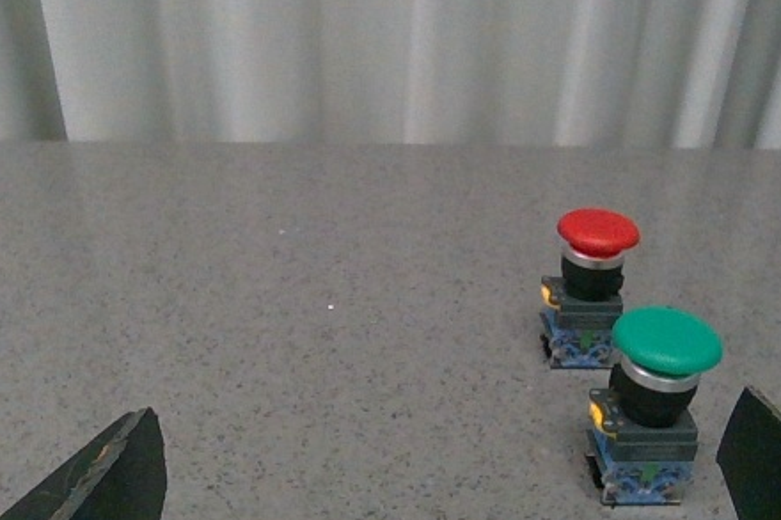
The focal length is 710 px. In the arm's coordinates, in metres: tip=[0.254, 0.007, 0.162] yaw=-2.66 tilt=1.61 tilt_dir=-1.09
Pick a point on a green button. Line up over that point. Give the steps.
Green button: at (652, 401)
Where the gripper would land: below the image
Offset right in the image ≈ 0.101 m
Offset up in the image ≈ 0.132 m
Image right, in the arm's axes = (cos(yaw), sin(yaw)) = (cos(-2.66), sin(-2.66)) = (-0.886, -0.463)
Image up, in the arm's axes = (-sin(yaw), cos(yaw)) = (0.463, -0.886)
Move = offset right × image right + offset up × image up = 0.101 × (-0.886, -0.463) + 0.132 × (0.463, -0.886) = (-0.028, -0.164) m
Goal = tip + move = (0.254, 0.007) + (-0.028, -0.164) = (0.226, -0.157) m
Length of the move = √((-0.028)² + (-0.164)²) = 0.166 m
Already lined up (within 0.02 m)? 0.166 ≥ 0.02, so no
